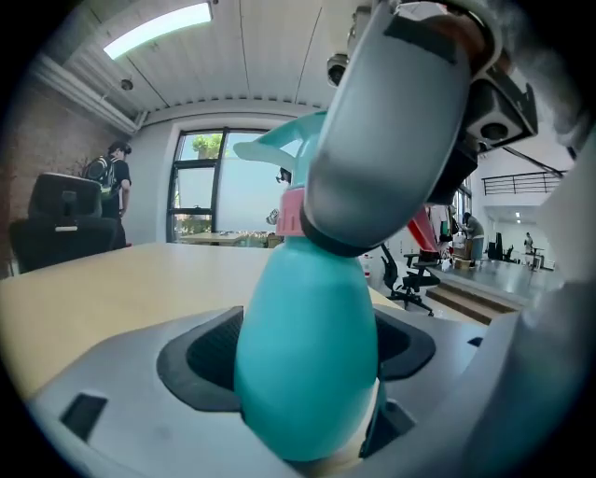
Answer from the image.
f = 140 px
What's the camera depth reading for the spot at column 227, row 212?
A) 3.01 m
B) 6.30 m
C) 2.08 m
D) 4.36 m
C

What's the depth to the spot at column 245, row 205?
A) 2.13 m
B) 1.14 m
A

In three-dimensional space, how far apart are the spot at column 234, row 187 and the spot at column 240, row 182?
A) 0.17 m
B) 0.08 m
C) 0.12 m
C

How much distance lies between the spot at column 245, row 205 and the spot at column 206, row 150, point to point?
A) 0.73 m
B) 0.46 m
C) 1.17 m
C

Compute the norm of the vector from the spot at column 228, row 126 to the spot at column 239, row 120.
A) 0.43 m
B) 0.25 m
B

depth of the spot at column 240, row 182
A) 2.06 m
B) 3.24 m
A

